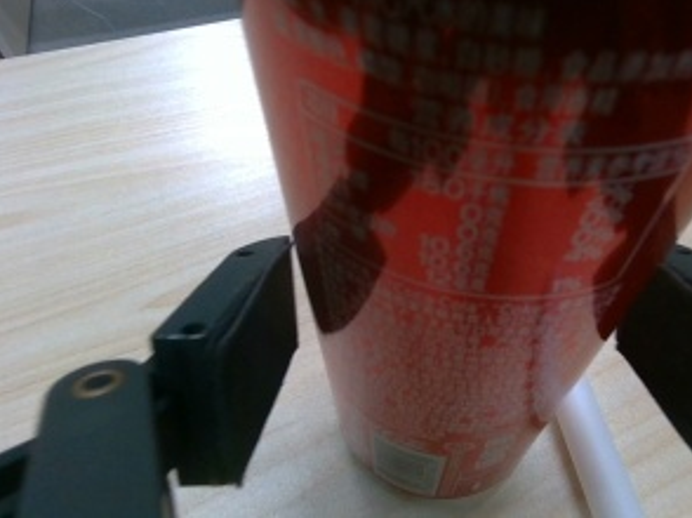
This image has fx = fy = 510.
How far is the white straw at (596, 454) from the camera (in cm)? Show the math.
Physical span ≈ 1.2 cm
Endpoints: (574, 463), (614, 447)
Span in pixels = √((614 - 574)² + (463 - 447)²) = 43 px
Distance = focal length · physical span / span in pixels = 510 · 1.2 / 43 = 14.2 cm
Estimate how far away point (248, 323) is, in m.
0.074
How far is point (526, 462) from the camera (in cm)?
13.8
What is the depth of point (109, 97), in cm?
22.7
